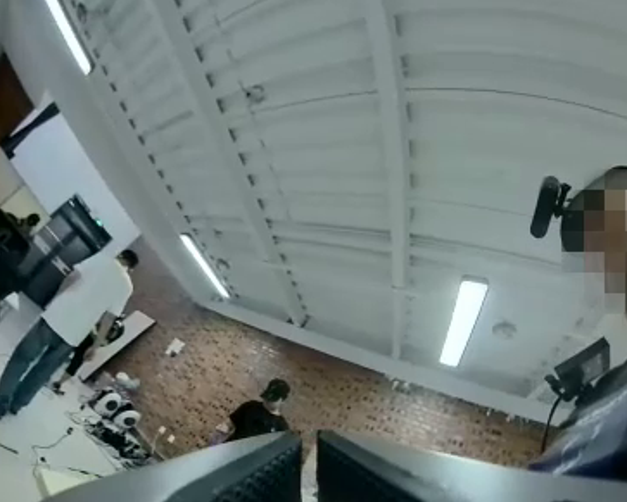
Q: If I'm looking through this camera, how far away is the spot at (x=249, y=161)?
A: 7.9 ft
Q: From this vantage point, how far off is the spot at (x=154, y=426)?
A: 9.3 ft
Q: I'd like the distance from the camera to the spot at (x=322, y=195).
A: 7.5 ft
Q: Who is nearer to the camera, the spot at (x=316, y=275) or the spot at (x=460, y=164)?
A: The spot at (x=460, y=164)
Q: How far away from the viewer does the spot at (x=145, y=423) sit?
A: 9.5 ft
Q: What depth would a depth sensor at the camera report for the spot at (x=145, y=216)?
A: 11.6 ft
